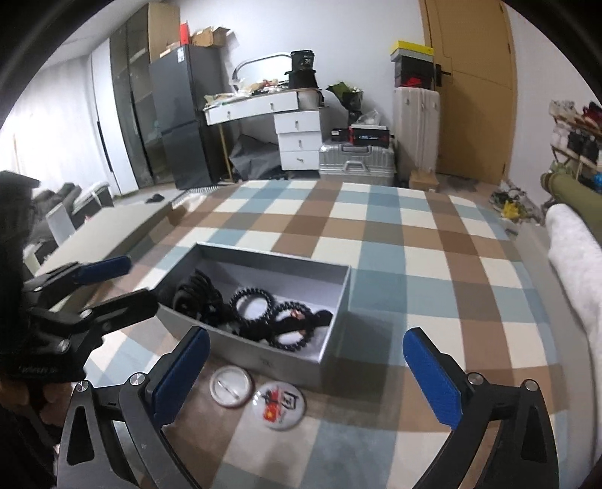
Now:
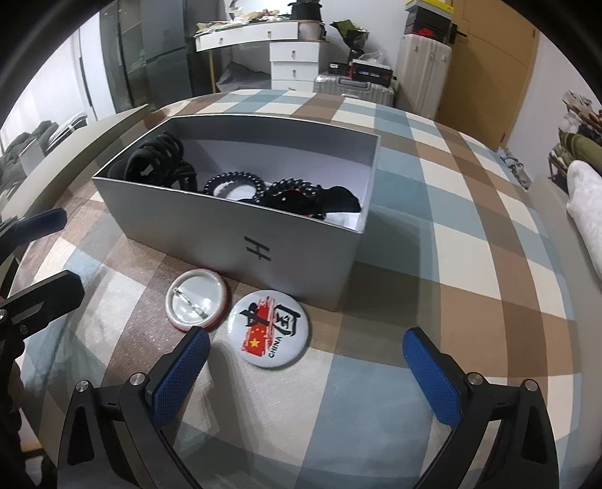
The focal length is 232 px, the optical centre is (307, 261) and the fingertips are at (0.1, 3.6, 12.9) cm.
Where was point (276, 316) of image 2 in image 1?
[283, 398]
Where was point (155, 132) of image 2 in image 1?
[186, 260]
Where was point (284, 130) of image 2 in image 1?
[282, 263]
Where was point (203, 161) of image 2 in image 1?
[225, 276]
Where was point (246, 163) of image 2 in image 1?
[258, 281]
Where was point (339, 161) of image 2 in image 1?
[324, 283]
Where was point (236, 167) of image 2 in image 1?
[251, 284]
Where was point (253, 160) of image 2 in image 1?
[262, 280]
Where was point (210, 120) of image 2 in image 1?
[226, 251]
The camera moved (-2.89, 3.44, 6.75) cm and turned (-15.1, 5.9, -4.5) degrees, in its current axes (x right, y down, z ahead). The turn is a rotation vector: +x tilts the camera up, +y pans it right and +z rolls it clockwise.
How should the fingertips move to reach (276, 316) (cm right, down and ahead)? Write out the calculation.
Match in image 1: (283, 398)
Lens distortion: too large to triangulate
Depth: about 11.8 cm
Right of the camera: about -1.7 cm
Down from the camera: about 2.9 cm
Offset = (right, down, depth) - fingertips = (-1.7, 2.9, 11.8) - (0.1, 3.6, 12.9) = (-1.8, -0.7, -1.1) cm
Between the fingers? maybe
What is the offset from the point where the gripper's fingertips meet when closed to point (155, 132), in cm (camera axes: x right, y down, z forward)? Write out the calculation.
Match in image 1: (186, 260)
Lens distortion: too large to triangulate
Depth: about 14.2 cm
Right of the camera: about -12.9 cm
Down from the camera: about -10.9 cm
Offset = (right, down, depth) - fingertips = (-12.9, -10.9, 14.2) - (0.1, 3.6, 12.9) = (-13.0, -14.5, 1.3) cm
Between the fingers? no
